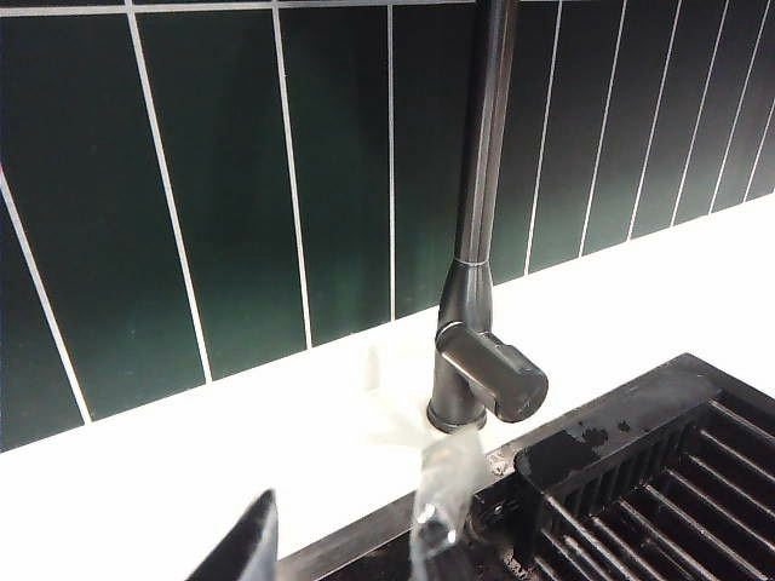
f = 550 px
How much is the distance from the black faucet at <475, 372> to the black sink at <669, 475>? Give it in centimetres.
Around 26.5 centimetres
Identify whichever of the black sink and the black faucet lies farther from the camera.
The black sink
